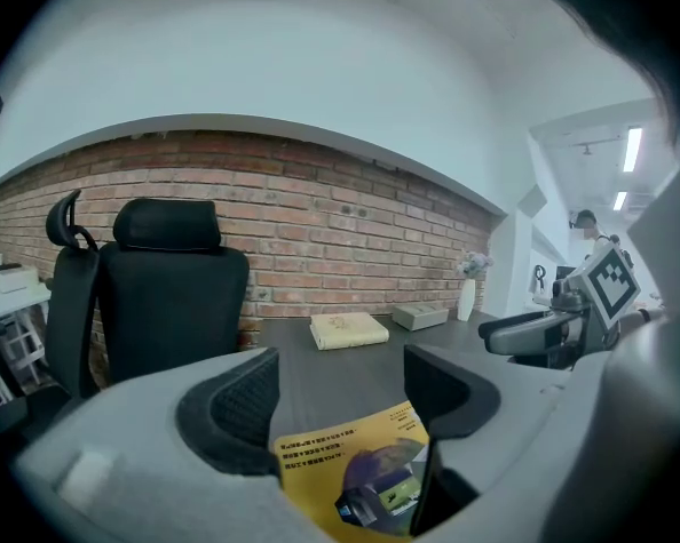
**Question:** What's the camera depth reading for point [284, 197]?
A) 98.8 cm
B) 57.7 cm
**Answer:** B) 57.7 cm

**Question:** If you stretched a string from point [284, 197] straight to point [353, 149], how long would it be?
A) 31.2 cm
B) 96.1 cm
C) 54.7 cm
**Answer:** A) 31.2 cm

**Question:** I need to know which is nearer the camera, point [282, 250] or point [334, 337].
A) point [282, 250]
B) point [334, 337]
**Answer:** B) point [334, 337]

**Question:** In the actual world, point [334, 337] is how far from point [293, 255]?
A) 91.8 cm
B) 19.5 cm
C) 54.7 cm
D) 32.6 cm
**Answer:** D) 32.6 cm

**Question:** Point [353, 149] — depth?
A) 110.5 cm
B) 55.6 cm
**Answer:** B) 55.6 cm

